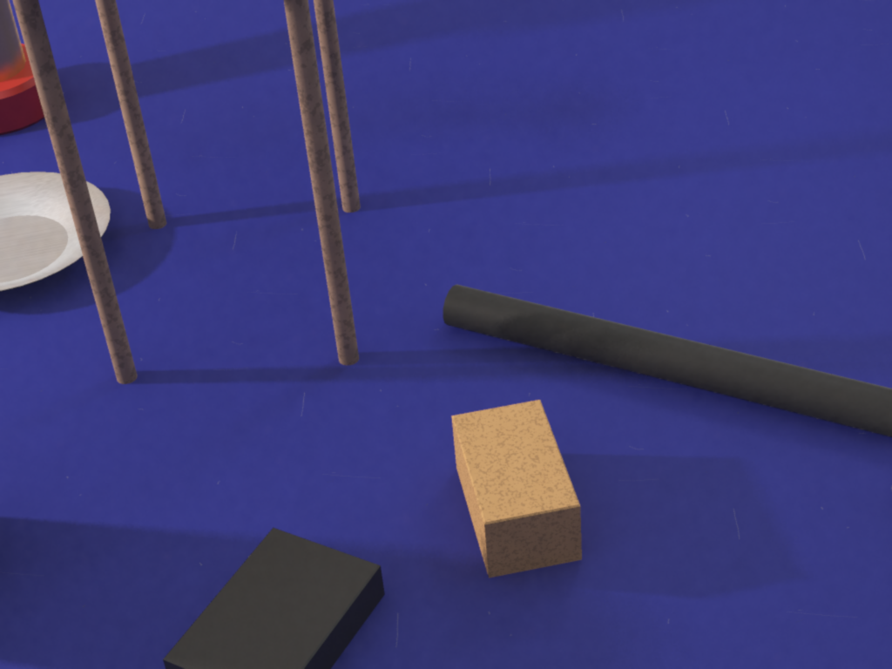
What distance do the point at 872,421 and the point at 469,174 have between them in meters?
0.357

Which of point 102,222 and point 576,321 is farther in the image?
point 102,222

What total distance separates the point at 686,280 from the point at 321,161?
0.832 feet

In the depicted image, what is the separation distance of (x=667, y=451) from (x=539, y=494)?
0.104 meters

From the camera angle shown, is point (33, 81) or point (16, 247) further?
point (33, 81)

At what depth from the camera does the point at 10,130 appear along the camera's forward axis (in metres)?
1.114

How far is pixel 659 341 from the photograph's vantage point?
32.60 inches

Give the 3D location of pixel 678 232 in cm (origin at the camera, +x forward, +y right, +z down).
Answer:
(95.4, 14.8, -6.5)

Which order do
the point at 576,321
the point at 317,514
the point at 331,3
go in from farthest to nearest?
the point at 331,3 → the point at 576,321 → the point at 317,514

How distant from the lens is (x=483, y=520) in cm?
71.3

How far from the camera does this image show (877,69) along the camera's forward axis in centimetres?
109.8

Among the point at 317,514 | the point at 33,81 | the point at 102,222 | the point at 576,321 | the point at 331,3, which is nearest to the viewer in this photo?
the point at 317,514

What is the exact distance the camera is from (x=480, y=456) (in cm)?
74.7

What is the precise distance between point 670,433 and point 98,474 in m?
0.311

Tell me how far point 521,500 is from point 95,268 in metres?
0.277

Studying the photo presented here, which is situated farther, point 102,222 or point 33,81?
point 33,81

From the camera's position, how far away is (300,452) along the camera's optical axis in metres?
0.817

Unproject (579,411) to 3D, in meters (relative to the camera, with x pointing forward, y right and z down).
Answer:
(0.826, 0.074, 0.043)

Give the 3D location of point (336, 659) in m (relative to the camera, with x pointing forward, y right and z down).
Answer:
(0.699, -0.051, 0.152)

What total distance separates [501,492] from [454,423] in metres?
0.058

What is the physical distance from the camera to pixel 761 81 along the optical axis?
1.097 meters

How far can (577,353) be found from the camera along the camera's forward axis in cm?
84.9

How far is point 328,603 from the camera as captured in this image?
0.700 m
